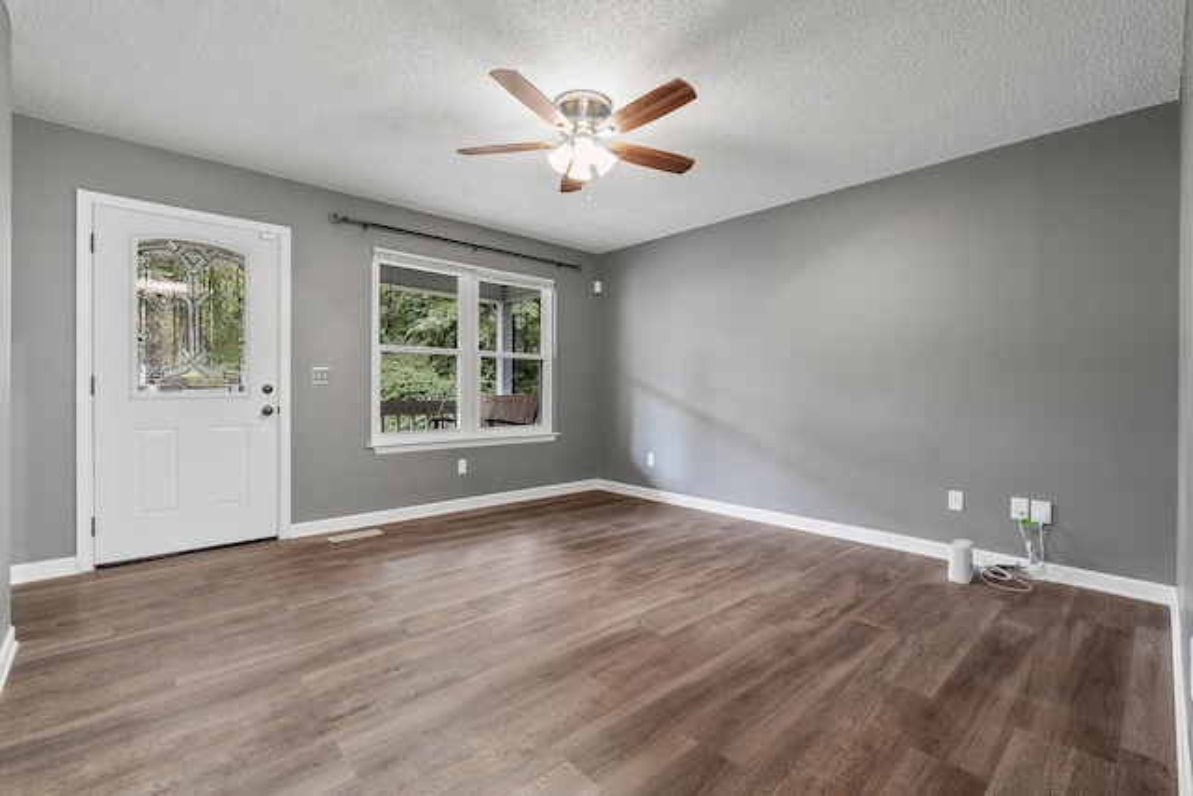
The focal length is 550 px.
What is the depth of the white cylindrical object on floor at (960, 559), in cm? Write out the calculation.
Edge pixels: (960, 539), (960, 584)
True span: about 25.6 cm
Span in the image = 584 - 539 = 45 px
Depth = focal length * true span / span in the image = 550 * 25.6 / 45 = 312.9 cm
